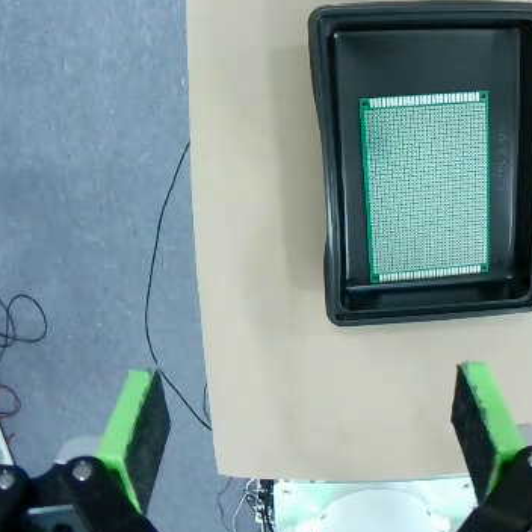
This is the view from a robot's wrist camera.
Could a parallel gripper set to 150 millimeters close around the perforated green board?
Yes
